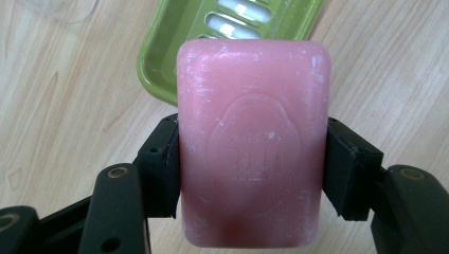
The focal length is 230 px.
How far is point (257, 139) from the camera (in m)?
0.072
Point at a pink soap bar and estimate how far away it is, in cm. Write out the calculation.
Position in the image: (253, 83)
Edge pixels: (180, 143), (324, 143)
Apparent size = 324 - 180 = 144 px
Actual size ≈ 4.8 cm
Depth = focal length × actual size / apparent size = 230 × 4.8 / 144 = 7.7 cm
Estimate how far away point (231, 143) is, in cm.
7.3
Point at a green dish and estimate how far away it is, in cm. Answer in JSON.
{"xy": [191, 19], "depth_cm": 16.7}
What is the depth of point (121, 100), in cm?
19.0
